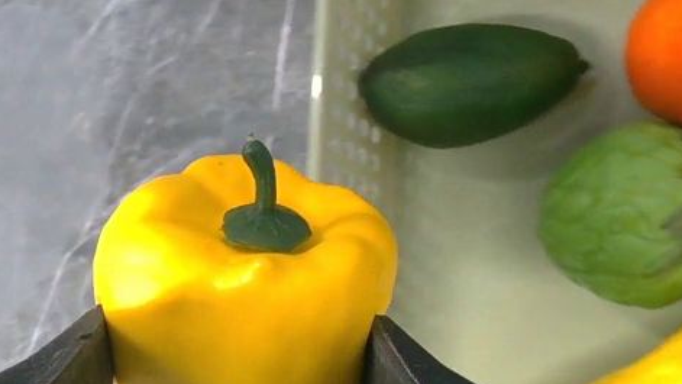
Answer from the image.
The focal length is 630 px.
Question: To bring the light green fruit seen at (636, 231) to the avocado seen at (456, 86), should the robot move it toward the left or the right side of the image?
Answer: left

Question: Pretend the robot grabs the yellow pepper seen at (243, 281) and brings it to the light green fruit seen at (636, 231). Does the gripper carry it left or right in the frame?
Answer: right

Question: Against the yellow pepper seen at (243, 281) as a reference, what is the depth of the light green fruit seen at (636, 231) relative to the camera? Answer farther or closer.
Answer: farther

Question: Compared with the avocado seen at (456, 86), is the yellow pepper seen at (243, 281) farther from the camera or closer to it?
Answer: closer

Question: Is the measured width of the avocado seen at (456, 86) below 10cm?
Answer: yes

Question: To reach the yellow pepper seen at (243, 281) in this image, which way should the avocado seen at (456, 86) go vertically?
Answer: down

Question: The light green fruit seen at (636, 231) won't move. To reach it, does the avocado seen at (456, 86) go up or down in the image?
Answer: down

